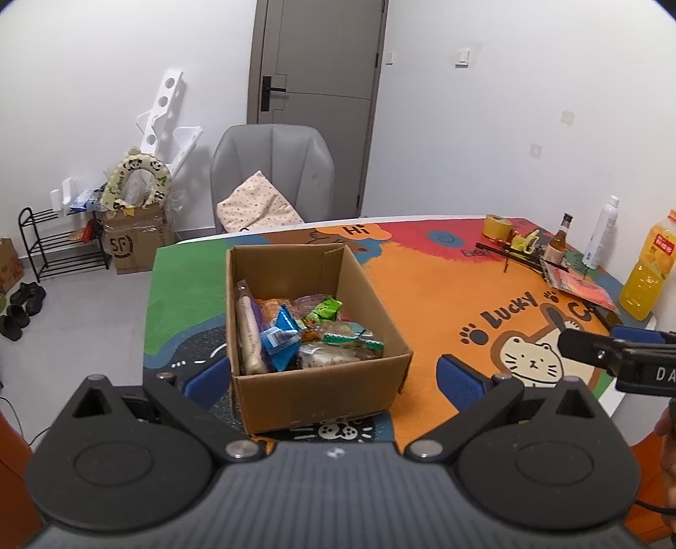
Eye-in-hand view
How far off is pixel x=258, y=131 from whoever took this picture?
A. 6.5 ft
B. 3.7 ft
C. 2.1 ft
D. 1.2 ft
B. 3.7 ft
Can you tell how far pixel x=213, y=77 is from the camera?
A. 2.3 ft
B. 22.8 ft
C. 10.6 ft
D. 4.9 ft
D. 4.9 ft
How far apart are pixel x=445, y=69 and pixel x=363, y=69 in real space, point to point?
A. 2.4 ft
B. 1.5 ft
A. 2.4 ft
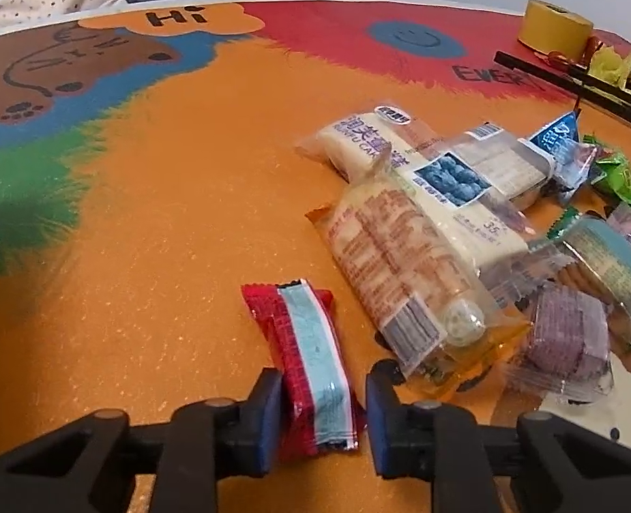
How far off is pixel x=521, y=360 from whoever took this picture?
A. 0.6 ft
B. 1.2 ft
C. 0.3 ft
D. 0.2 ft
A. 0.6 ft
Can you tell how far pixel x=89, y=95 is from the camera?
A. 2.0 ft
B. 1.4 ft
C. 2.8 ft
D. 1.0 ft
D. 1.0 ft
How far apart are pixel x=521, y=360 and pixel x=380, y=41 in real space, point to point?
A. 1.1 ft
B. 0.7 ft
C. 0.4 ft
A. 1.1 ft
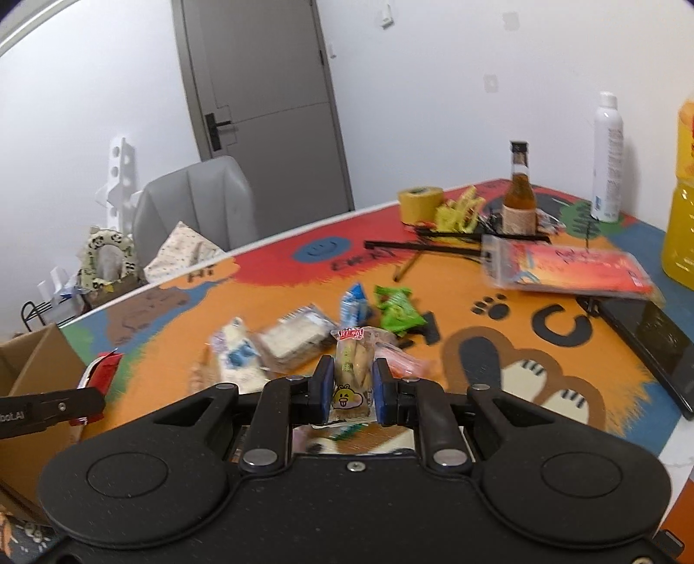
How far off is pixel x=87, y=170 from whoever took this picture?
A. 2.1 ft
B. 4.5 ft
B. 4.5 ft
Can you tell how far pixel x=122, y=368 is from the camera?
A. 1.1 ft
B. 0.7 ft
A. 1.1 ft
How far apart are pixel x=416, y=10 and pixel x=331, y=273 in real space, point to point?
A. 3.4 ft
B. 6.4 ft
A. 3.4 ft
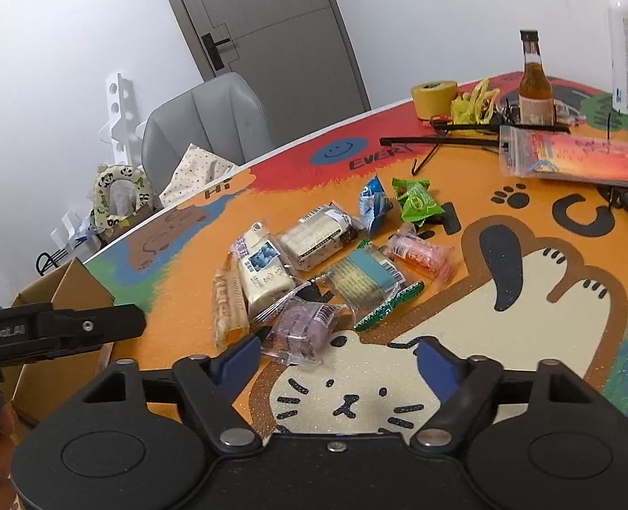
How far off is pixel x=597, y=294 from whoever took this picture?
A. 0.9 ft
B. 0.6 ft
B. 0.6 ft
Can you tell how far pixel x=397, y=22 is from the camera?
A. 16.5 ft
B. 7.8 ft
C. 3.7 ft
D. 34.7 ft
C. 3.7 ft
How far apart are pixel x=349, y=13 and pixel x=419, y=155 in real space, point to point?
A. 5.3 ft
B. 2.9 ft
C. 18.5 ft
D. 9.9 ft
A. 5.3 ft
